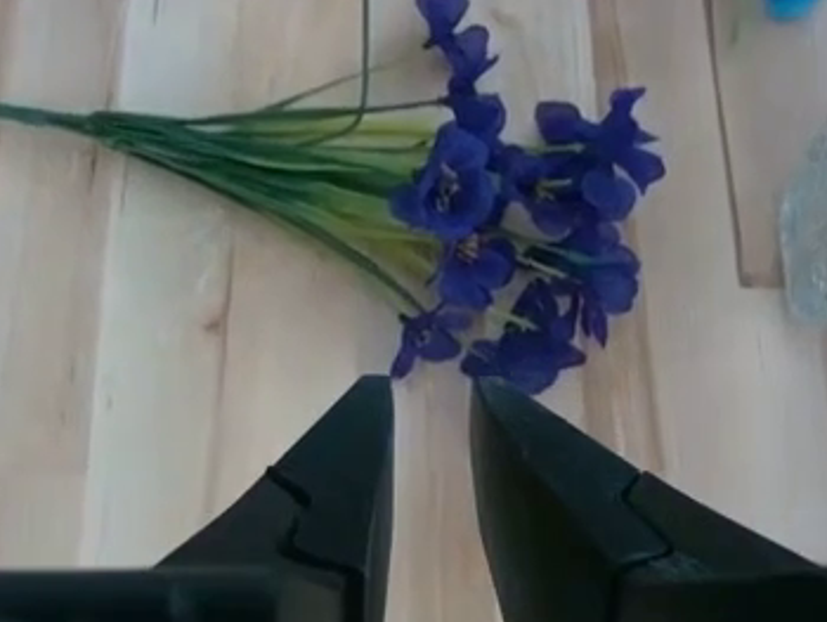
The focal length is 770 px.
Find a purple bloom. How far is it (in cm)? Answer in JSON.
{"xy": [443, 204], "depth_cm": 21.6}
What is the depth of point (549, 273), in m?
0.246
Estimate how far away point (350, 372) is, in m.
0.258
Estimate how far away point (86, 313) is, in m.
0.265
